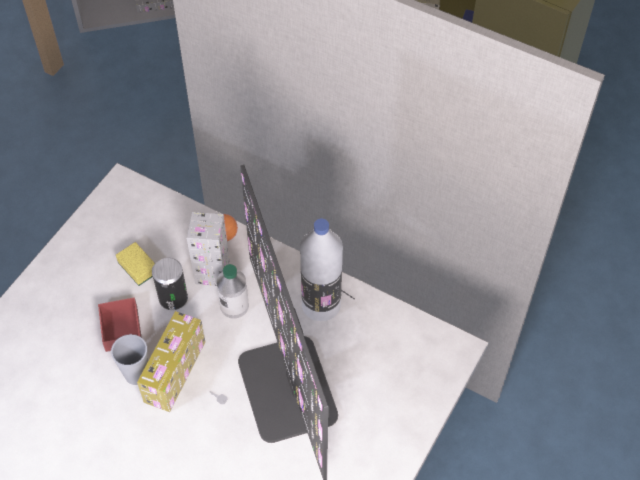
What distance is the cup at [129, 355] from the camera at?
2.24 m
Check: the monitor at [267, 359] nearer than 1 m to camera? Write 1 for yes and 0 for no.
0
5 m — is the can at [170, 283] closer than that to the camera? Write 1 for yes and 0 for no.
1
For this image, determine the depth of the point at [190, 34].
2.58 m
Compute the depth of the bottle at [321, 272] in camera coordinates.
2.16 m
